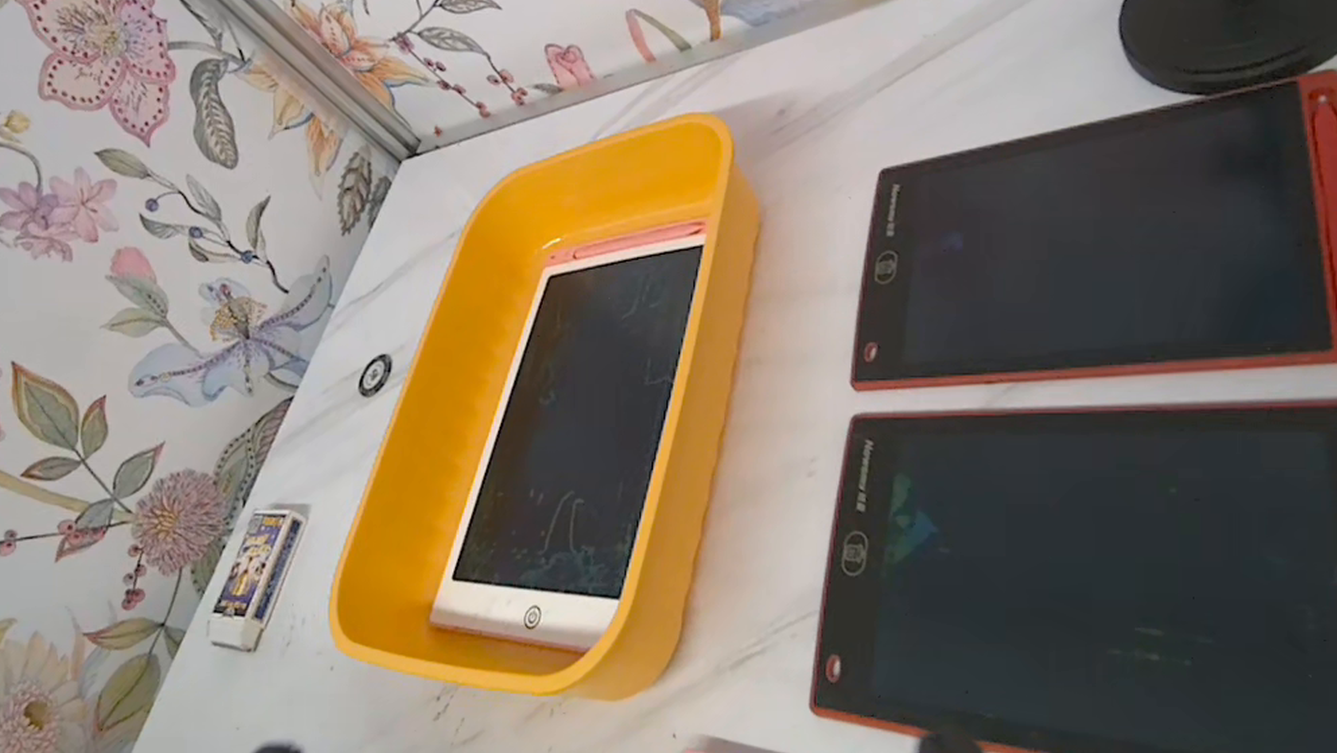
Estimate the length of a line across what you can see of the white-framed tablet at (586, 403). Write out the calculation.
Real size ≈ 27.8 cm
Endpoints: (517, 639), (637, 235)
Apparent size = √((637 - 517)² + (639 - 235)²) = 421 px
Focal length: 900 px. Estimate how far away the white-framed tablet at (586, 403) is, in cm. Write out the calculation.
Distance from the camera = focal length × real size / apparent size = 900 × 27.8 / 421 = 59.4 cm
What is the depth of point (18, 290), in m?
0.78
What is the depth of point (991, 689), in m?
0.38
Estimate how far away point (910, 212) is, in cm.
53.5
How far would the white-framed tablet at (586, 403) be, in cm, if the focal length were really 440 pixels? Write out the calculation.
Distance from the camera = focal length × real size / apparent size = 440 × 27.8 / 421 = 29.1 cm
